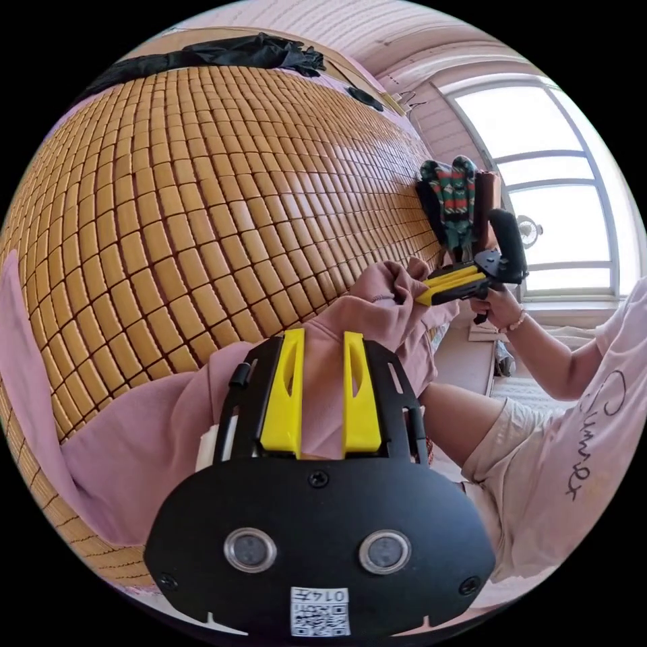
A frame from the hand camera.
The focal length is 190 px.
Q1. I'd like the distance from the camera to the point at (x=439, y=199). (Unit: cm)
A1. 47.6 cm.

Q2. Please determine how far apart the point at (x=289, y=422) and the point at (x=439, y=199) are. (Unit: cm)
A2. 73.5 cm.

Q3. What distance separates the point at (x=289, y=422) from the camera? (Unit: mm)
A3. 68 mm.

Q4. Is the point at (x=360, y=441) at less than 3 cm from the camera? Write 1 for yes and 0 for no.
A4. 0

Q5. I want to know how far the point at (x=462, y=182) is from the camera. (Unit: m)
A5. 0.396 m.

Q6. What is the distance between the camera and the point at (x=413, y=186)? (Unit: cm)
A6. 50.3 cm.

